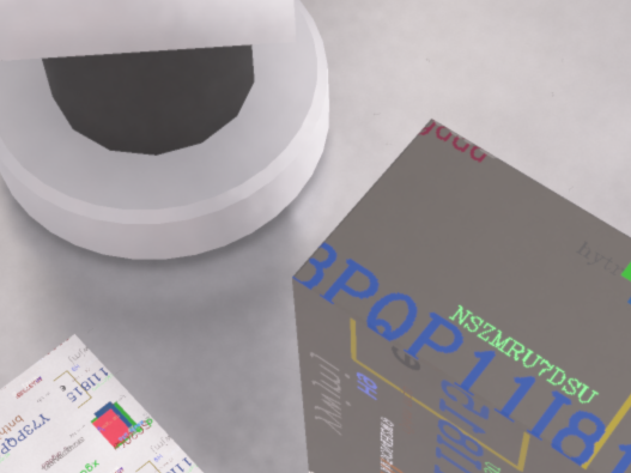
I need to know if point 322,147 is closer than 38 cm to the camera. -> no
How far away from the viewer does point 455,128 sit? (Unit: centimeters) A rough figure will do. -> 69
How far back from the lens is point 317,113? (Unit: centimeters) A rough figure will do. -> 66
what depth is point 399,462 at
(Unit: centimeters) A rough figure will do. -> 47
